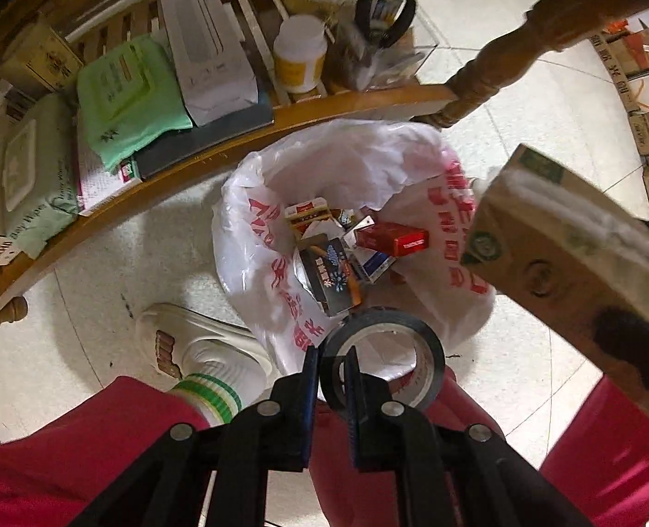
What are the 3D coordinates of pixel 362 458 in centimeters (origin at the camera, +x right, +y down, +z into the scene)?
(1.0, 5.1, 6.1)

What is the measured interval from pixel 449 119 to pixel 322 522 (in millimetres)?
935

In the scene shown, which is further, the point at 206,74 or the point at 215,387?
the point at 215,387

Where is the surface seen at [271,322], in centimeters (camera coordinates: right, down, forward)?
(-4.3, 4.8, 22.5)

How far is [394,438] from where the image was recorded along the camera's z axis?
0.218 feet

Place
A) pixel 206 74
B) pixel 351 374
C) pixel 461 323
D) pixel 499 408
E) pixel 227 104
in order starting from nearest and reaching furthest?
pixel 351 374
pixel 206 74
pixel 227 104
pixel 461 323
pixel 499 408

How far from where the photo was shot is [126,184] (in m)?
0.227

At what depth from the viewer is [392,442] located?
6.5 cm

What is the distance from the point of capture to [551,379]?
0.554m

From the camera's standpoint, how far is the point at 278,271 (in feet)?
0.924

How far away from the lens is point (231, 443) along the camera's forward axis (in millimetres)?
60

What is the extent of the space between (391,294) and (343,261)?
0.079 m

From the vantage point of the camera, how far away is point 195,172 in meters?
0.279

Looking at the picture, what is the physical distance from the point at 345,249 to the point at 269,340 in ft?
0.650

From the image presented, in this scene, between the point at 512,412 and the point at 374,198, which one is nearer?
the point at 374,198

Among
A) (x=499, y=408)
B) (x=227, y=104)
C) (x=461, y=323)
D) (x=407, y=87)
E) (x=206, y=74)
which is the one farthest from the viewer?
(x=499, y=408)

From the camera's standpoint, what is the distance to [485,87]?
252 mm

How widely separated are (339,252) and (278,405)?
0.309 metres

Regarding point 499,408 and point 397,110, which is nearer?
point 397,110

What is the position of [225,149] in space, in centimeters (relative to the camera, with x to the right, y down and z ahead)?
(-9.9, -11.6, 25.6)

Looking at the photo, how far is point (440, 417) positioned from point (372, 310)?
0.265 meters

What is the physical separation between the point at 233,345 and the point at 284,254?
149mm

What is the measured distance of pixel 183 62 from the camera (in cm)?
18.6
